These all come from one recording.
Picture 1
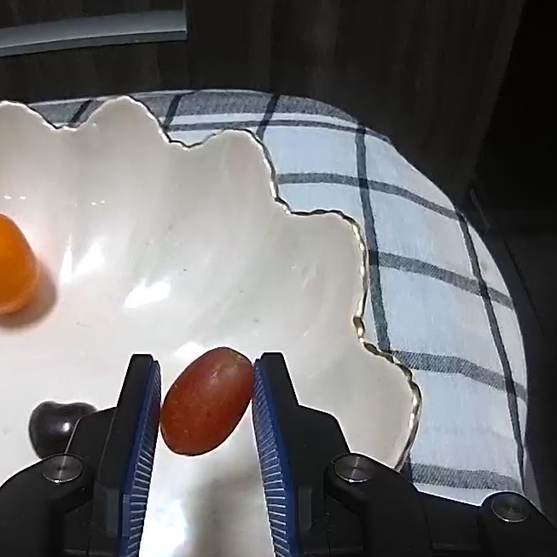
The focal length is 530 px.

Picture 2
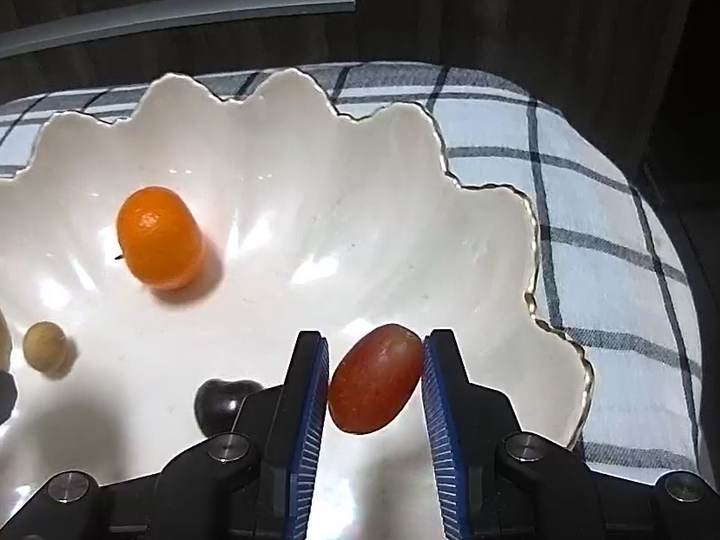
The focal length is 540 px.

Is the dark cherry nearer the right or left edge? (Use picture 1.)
left
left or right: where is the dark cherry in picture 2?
left
